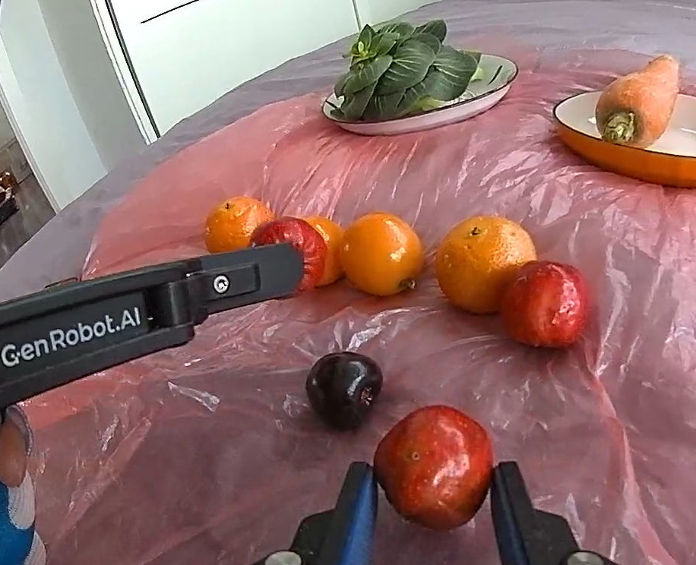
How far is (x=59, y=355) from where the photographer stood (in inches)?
3.08

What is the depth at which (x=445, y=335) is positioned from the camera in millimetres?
188

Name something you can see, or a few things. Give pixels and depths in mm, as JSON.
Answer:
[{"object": "nearly black round fruit", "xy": [343, 390], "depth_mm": 163}, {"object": "bright red round fruit", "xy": [435, 466], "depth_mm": 103}]

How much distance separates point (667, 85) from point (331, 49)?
1.850 ft

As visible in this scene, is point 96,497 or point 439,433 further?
point 96,497

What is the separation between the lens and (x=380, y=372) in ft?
0.566

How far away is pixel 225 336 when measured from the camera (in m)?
0.220

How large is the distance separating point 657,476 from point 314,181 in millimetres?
276

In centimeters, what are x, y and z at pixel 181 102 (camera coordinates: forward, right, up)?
(100.4, -40.3, 43.0)

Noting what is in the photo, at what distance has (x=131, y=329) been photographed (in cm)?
9.0

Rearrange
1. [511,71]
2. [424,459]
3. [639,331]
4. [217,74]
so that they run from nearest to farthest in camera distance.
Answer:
[424,459], [639,331], [511,71], [217,74]

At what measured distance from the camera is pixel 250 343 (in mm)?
212

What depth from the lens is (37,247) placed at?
51.0cm

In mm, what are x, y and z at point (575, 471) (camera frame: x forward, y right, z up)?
(115, 65, -54)

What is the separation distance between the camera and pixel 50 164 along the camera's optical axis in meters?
1.295

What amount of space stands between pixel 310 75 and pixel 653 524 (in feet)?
2.047

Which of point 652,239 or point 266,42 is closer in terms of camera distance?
point 652,239

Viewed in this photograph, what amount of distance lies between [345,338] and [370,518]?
10.8 centimetres
